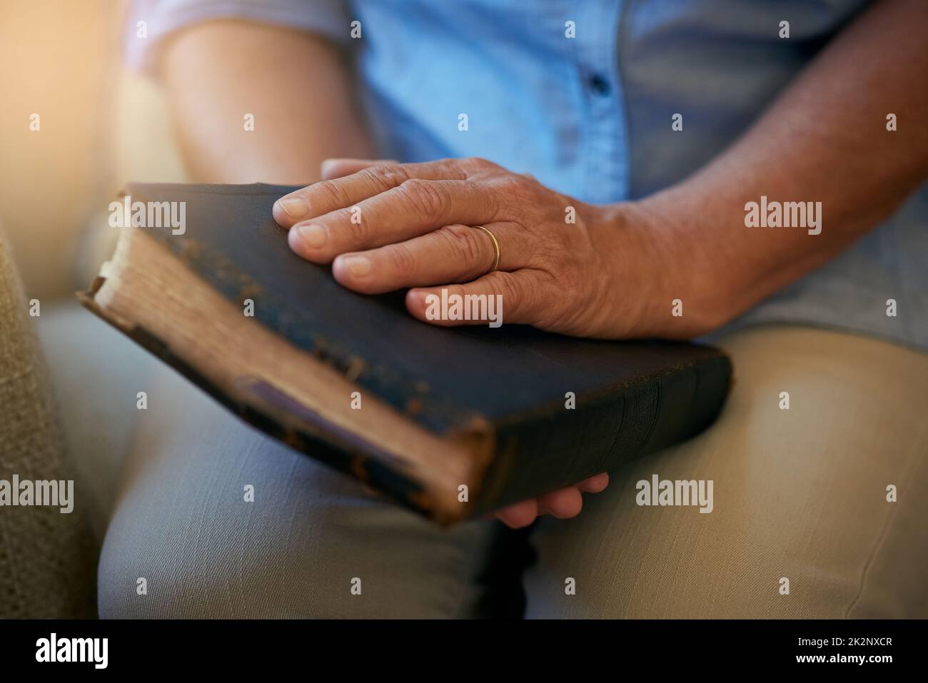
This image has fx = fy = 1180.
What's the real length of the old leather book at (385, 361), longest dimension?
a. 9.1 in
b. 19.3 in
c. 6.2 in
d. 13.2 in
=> a
